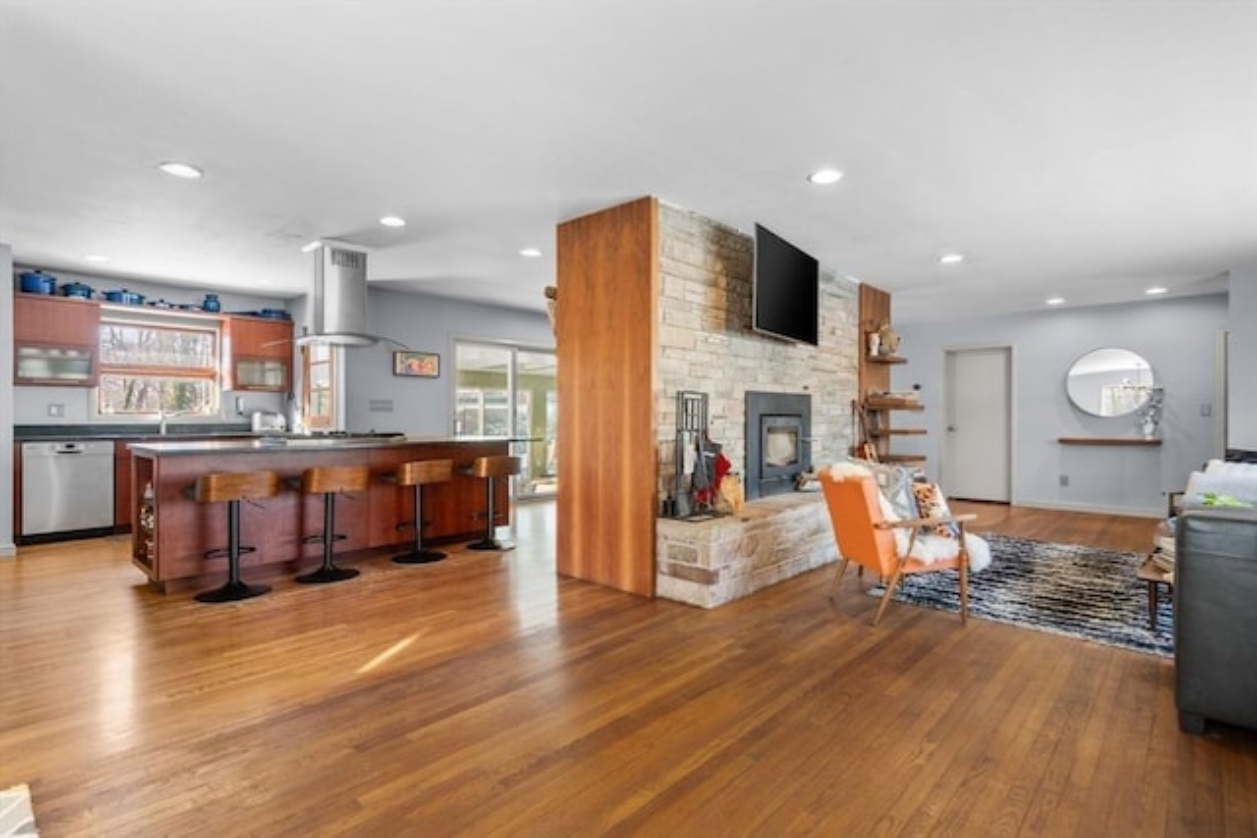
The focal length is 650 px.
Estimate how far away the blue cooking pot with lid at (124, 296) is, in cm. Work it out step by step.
Opposite edges: (103, 294), (145, 299)
Physical size ≈ 40.2 cm
Size in pixels = sqrt((145 - 103)^2 + (299 - 294)^2) = 42 px
Distance = focal length * physical size / size in pixels = 650 * 40.2 / 42 = 622.1 cm
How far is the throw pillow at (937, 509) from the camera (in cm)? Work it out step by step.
Opposite edges: (922, 480), (944, 536)
Physical size ≈ 37.8 cm
Size in pixels = sqrt((944 - 922)^2 + (536 - 480)^2) = 60 px
Distance = focal length * physical size / size in pixels = 650 * 37.8 / 60 = 409.5 cm
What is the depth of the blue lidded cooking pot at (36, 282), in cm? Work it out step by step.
Opposite edges: (17, 281), (56, 283)
Physical size ≈ 35.3 cm
Size in pixels = sqrt((56 - 17)^2 + (283 - 281)^2) = 39 px
Distance = focal length * physical size / size in pixels = 650 * 35.3 / 39 = 588.3 cm
